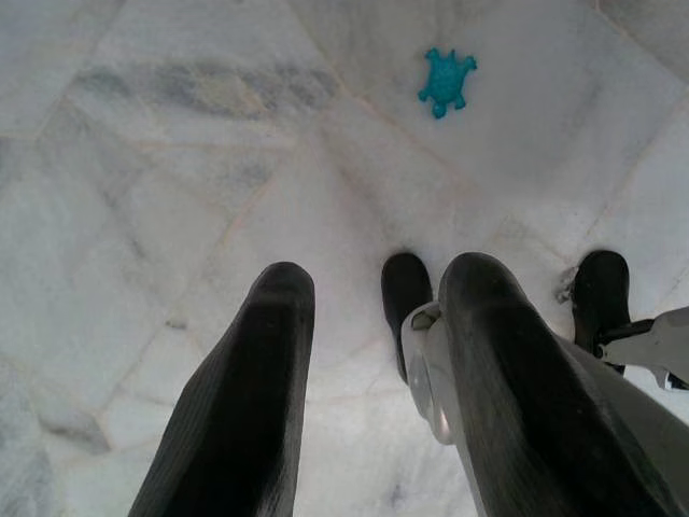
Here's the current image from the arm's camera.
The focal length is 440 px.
Give the depth of the spot at column 562, row 318 relative to the camera. Reply in plain English. Answer: It's about 63.6 cm away.
How far from the camera would you say the spot at column 446, row 119 is? Reply in plain English. Answer: About 62.1 cm.
the depth at the spot at column 418, row 493? Reply in plain English. Answer: Maybe 67.0 cm.
Compute the depth of the spot at column 475, row 49 in camera coordinates. Reply in plain English. Answer: 61.7 cm, roughly.
what is distance between the spot at column 467, row 92 and the spot at column 562, row 318
Reply in plain English. Answer: My estimate is 34.9 cm.
Depth reading at the spot at column 409, row 68? Reply in plain English. Answer: Looks like 62.3 cm.
How far back from the lens is the spot at column 467, row 92? Reply in plain English. Answer: About 61.9 cm from the camera.
Find the distance between the spot at column 387, row 60 and the camera. Reply in plain English. Answer: I'd say 62.4 cm.
